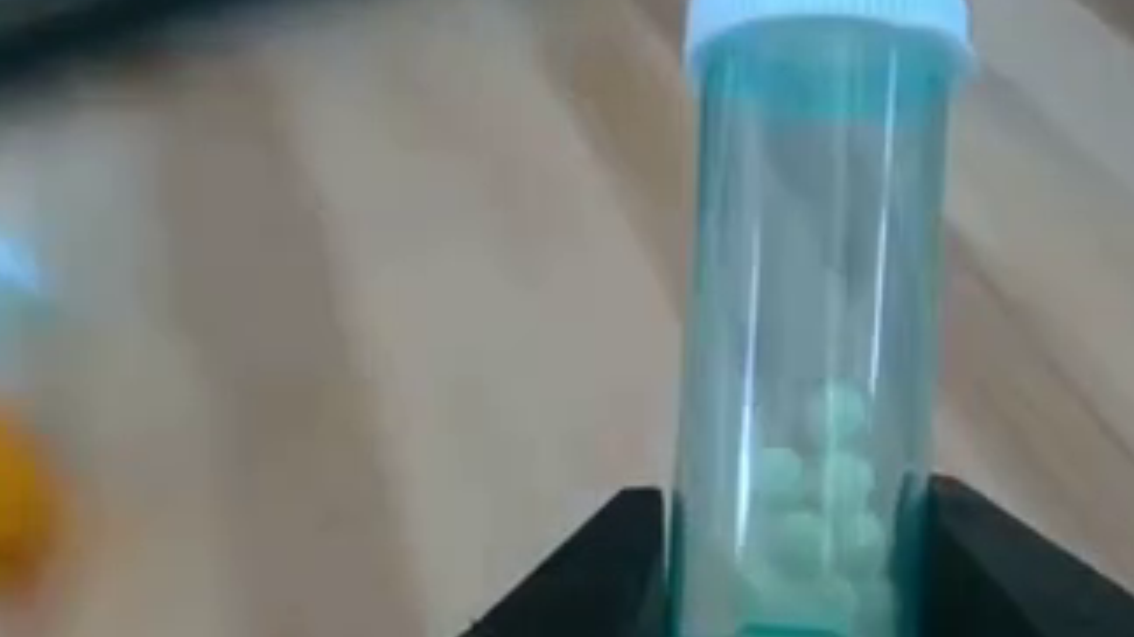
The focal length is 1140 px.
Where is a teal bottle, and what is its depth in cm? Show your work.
Location: (817, 341)
Edges: (687, 310), (935, 320)
Apparent span = √((935 − 687)² + (320 − 310)²) = 248 px
Real span ≈ 2.3 cm
Depth = focal length × real span ÷ apparent span = 1140 × 2.3 ÷ 248 = 10.6 cm
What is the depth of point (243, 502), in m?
0.292
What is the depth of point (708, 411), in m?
0.104
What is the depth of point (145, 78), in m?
0.459
